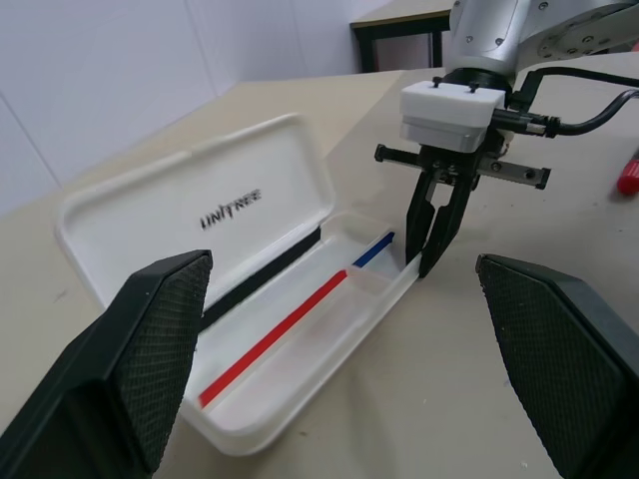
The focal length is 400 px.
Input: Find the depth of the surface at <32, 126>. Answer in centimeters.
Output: 57.9
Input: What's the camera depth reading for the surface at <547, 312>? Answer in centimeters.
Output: 7.2
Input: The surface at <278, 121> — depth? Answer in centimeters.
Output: 30.3
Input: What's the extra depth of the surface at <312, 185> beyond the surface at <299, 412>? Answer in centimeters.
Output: 12.0
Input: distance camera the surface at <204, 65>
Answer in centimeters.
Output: 82.0
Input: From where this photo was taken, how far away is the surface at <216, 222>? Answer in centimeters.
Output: 27.6
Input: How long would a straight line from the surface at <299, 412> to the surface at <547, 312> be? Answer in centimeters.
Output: 17.1
